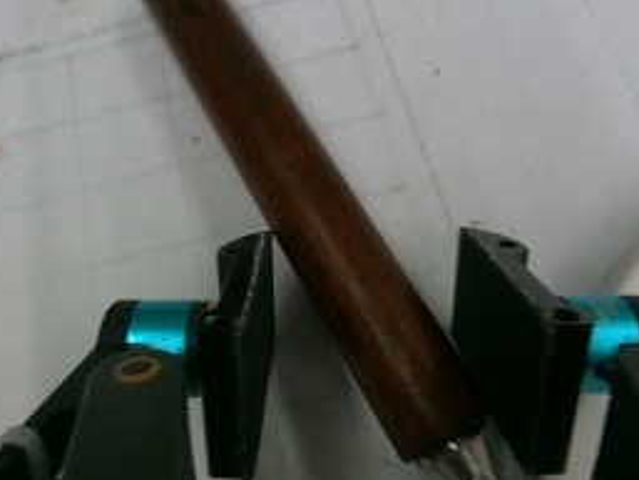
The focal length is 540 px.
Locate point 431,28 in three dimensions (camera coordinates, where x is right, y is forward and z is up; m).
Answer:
(0.027, 0.132, 0.051)

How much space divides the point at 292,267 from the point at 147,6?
0.079 metres

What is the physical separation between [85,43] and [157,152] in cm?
4.0

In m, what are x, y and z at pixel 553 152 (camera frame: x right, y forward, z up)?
(0.051, 0.118, 0.019)

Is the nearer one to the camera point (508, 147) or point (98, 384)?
point (98, 384)

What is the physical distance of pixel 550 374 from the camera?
6.5 cm

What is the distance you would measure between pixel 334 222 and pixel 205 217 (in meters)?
0.038

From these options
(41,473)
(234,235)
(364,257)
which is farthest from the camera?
(234,235)

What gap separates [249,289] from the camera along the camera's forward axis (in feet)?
0.246

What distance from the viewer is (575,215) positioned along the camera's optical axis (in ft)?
0.370

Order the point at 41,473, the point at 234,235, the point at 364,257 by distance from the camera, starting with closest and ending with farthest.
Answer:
the point at 41,473 < the point at 364,257 < the point at 234,235

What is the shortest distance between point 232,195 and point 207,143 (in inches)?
0.59

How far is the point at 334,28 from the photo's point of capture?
13.4 cm

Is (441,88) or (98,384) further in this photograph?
(441,88)

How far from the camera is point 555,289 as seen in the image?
108mm

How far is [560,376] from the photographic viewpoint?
0.065 meters

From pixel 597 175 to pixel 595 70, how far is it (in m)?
0.027

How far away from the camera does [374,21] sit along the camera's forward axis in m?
0.134

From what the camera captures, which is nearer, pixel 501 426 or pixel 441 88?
pixel 501 426

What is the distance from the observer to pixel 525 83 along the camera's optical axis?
125 millimetres

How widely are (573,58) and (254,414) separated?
0.354 feet

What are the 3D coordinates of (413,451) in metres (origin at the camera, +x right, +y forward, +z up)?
(0.016, 0.091, -0.036)

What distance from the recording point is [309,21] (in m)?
0.136
